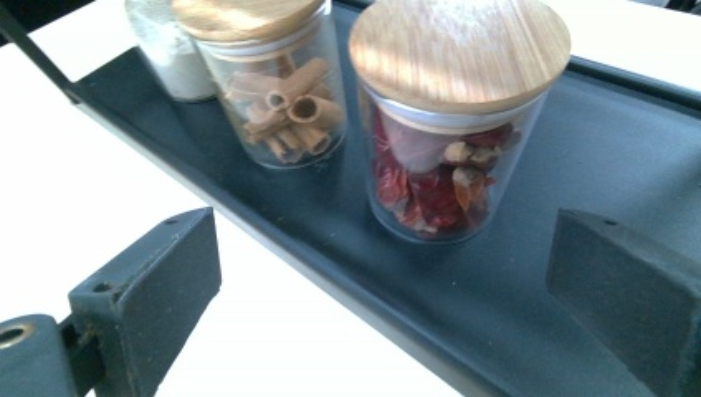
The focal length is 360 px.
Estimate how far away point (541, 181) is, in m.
0.183
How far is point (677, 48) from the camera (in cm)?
24.8
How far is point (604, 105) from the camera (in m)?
0.210
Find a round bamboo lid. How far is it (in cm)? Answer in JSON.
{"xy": [452, 55], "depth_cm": 10.7}
